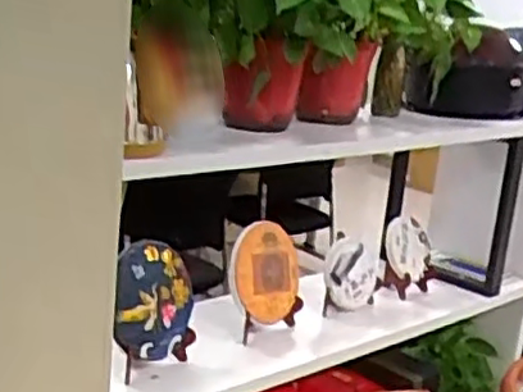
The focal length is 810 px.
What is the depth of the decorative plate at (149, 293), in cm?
128.6
